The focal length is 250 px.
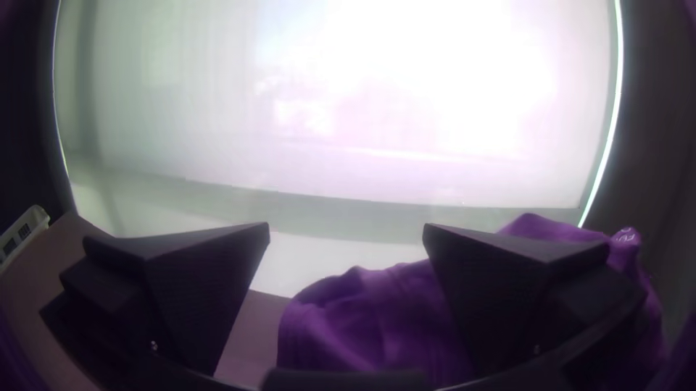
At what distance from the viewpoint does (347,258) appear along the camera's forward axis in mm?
473

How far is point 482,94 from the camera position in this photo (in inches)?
13.59

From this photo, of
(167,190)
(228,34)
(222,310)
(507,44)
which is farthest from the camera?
(167,190)

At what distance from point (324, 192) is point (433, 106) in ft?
0.771

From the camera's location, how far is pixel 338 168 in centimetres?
41.7

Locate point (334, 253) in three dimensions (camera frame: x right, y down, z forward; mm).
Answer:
(-29, 174, 476)

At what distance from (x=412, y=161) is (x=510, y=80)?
22.2cm

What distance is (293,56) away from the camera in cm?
35.6

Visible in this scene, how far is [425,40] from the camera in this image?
0.327m

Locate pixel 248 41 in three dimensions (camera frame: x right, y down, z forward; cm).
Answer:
(-16.6, -20.6, 35.1)

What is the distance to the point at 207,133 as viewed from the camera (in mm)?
417

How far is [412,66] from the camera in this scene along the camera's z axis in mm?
344

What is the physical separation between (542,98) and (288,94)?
44.1 centimetres

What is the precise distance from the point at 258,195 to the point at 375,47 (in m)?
0.335

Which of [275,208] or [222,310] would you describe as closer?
[222,310]

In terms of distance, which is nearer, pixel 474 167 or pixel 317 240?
pixel 474 167

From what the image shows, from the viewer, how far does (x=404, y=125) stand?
0.379m

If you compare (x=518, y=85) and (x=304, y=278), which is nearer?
(x=518, y=85)

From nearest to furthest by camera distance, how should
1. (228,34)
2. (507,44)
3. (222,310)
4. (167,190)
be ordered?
1. (222,310)
2. (507,44)
3. (228,34)
4. (167,190)

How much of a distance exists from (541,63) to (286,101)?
0.447 metres

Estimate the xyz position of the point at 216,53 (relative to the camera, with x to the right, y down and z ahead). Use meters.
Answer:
(-0.233, -0.199, 0.361)

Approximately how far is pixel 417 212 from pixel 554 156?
1.001 ft

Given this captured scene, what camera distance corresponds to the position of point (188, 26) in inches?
13.53
